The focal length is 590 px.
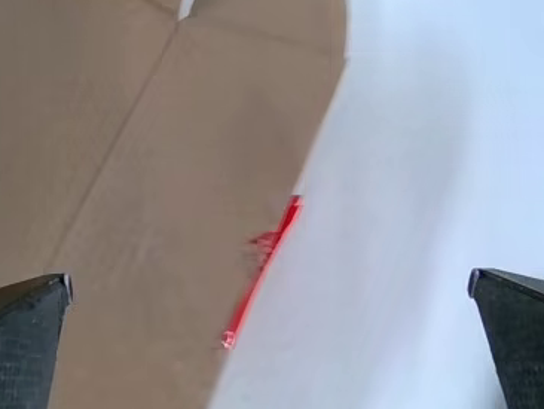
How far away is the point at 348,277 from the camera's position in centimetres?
20.4

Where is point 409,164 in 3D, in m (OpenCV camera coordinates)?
(0.051, -0.015, 0.223)

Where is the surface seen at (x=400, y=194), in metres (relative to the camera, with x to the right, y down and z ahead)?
(0.047, -0.004, 0.218)

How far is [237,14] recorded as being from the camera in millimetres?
205

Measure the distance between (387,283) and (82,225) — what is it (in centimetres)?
10.5

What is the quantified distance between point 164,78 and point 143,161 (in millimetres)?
31

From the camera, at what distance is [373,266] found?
0.207 m

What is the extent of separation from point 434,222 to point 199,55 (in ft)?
0.338

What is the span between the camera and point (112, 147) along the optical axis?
0.190 meters

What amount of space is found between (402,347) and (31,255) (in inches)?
4.89

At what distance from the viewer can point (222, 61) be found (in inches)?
7.94

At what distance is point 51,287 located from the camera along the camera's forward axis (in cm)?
9.3

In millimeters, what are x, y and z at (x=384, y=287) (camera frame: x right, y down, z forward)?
(39, 29, 205)

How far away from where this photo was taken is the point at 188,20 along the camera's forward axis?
8.12 inches

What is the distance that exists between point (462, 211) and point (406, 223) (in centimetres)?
2.4

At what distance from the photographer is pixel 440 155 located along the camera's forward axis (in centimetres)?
22.7

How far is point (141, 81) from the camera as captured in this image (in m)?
0.198

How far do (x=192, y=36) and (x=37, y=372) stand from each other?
0.147 m
